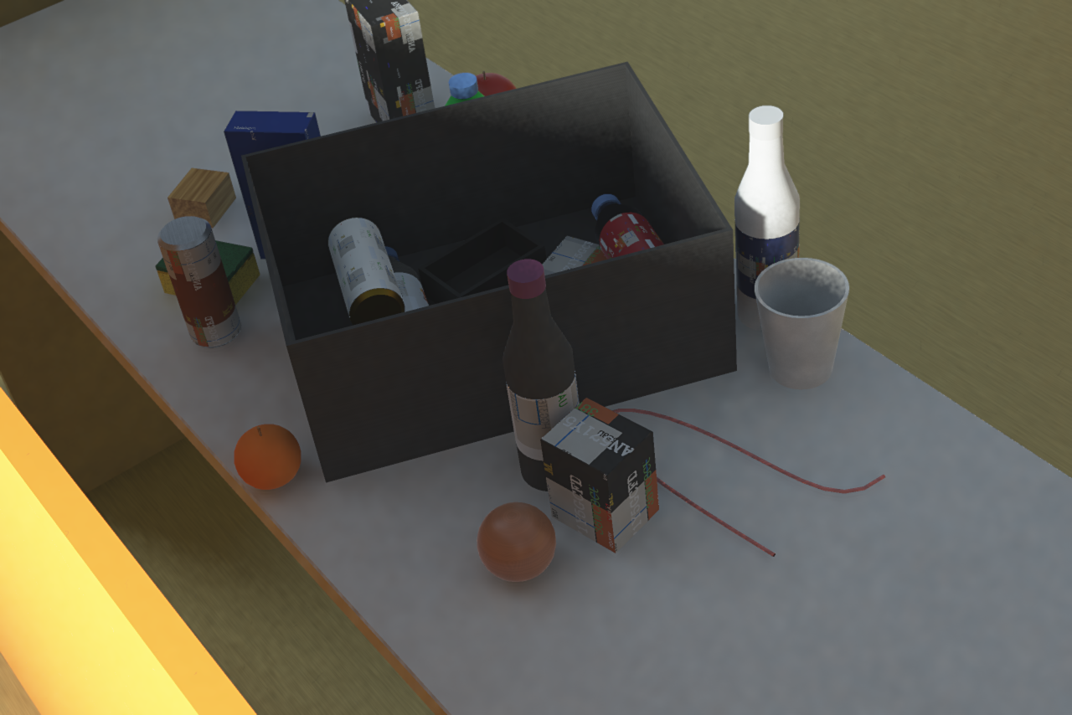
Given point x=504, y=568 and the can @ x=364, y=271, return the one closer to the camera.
point x=504, y=568
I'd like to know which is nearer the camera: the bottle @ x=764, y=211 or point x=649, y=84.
the bottle @ x=764, y=211
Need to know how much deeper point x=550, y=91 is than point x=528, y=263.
0.31 metres
